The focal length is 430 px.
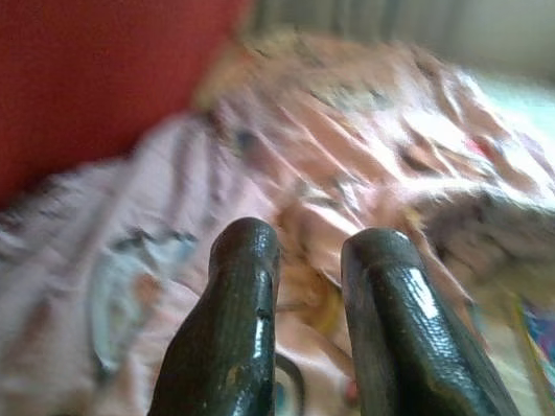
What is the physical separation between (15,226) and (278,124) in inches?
19.04

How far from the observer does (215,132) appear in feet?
2.226

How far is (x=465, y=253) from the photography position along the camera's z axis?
19.55 inches

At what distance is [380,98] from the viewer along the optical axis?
978 mm

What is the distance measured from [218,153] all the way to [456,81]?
0.730m

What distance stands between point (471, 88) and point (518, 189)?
1.333ft

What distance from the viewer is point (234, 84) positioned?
0.885m

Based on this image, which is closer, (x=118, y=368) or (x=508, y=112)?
(x=118, y=368)

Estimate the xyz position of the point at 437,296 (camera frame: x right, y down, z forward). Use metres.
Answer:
(0.027, 0.015, 0.069)

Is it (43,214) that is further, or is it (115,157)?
(115,157)

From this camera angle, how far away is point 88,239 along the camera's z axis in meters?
0.383

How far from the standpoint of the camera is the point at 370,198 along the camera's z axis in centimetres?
50.9

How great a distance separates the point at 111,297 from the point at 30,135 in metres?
0.156

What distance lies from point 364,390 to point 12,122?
0.353 metres

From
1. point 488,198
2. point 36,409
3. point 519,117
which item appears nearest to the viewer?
point 36,409

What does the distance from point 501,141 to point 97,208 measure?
0.753 meters

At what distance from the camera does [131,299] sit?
0.362 meters

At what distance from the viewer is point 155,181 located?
18.98 inches

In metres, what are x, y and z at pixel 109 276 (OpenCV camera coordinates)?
(-0.146, 0.059, 0.362)

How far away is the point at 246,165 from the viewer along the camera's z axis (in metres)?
0.631

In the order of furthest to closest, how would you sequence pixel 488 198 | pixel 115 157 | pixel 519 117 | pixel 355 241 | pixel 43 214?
pixel 519 117 > pixel 115 157 > pixel 488 198 > pixel 43 214 > pixel 355 241

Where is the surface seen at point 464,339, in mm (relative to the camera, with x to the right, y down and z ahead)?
(28, 19, 61)

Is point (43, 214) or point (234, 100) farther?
point (234, 100)
